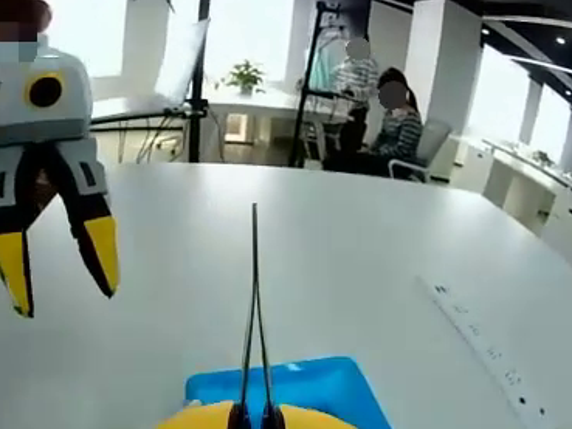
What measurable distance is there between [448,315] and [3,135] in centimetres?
48.3

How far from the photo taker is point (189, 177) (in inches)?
25.99

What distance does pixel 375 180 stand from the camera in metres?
0.849

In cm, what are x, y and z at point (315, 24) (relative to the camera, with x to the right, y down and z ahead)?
(19.7, -116.7, 174.8)

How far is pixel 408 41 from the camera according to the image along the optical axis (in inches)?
158.44

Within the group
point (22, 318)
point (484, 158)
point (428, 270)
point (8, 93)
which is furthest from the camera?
point (484, 158)

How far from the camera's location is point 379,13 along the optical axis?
382.5 cm

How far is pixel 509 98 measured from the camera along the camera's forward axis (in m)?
4.301

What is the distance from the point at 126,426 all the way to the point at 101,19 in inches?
183.55

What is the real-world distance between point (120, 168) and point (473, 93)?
4982 millimetres

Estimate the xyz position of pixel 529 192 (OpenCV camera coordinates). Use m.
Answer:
(2.429, -0.307, 2.607)

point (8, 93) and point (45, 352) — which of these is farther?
point (45, 352)

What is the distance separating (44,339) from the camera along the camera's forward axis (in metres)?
0.227

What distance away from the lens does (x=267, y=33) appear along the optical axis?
3.717m

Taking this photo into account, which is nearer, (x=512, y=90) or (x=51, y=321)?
(x=51, y=321)

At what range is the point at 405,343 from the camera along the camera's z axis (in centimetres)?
31.3

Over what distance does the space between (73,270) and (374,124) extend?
103.34 inches

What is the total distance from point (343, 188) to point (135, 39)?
4074mm

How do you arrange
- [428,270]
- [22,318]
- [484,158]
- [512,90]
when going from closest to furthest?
[22,318] < [428,270] < [484,158] < [512,90]

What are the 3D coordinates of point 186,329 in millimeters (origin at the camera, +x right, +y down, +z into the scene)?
(-94, 107, 285)

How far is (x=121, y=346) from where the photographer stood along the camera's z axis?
24.8cm

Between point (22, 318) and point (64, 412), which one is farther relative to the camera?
point (22, 318)

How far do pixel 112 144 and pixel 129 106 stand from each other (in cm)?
316.1
